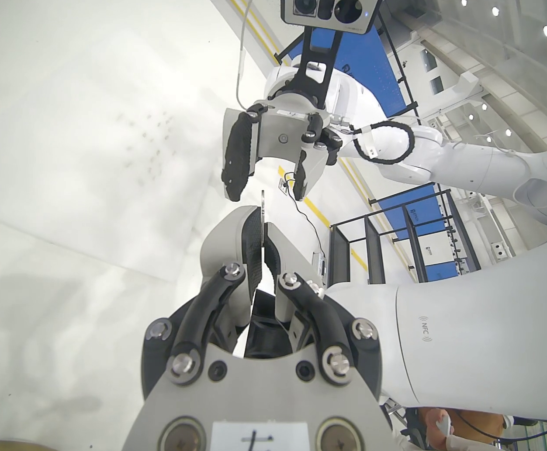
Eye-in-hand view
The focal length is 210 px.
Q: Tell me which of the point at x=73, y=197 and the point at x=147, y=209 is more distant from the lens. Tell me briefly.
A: The point at x=147, y=209, I'd say.
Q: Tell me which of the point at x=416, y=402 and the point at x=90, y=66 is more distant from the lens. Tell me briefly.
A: The point at x=416, y=402, I'd say.
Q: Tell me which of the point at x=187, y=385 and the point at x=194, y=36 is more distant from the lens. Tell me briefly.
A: The point at x=194, y=36, I'd say.
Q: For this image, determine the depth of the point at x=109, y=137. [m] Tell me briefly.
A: Close to 0.214 meters.
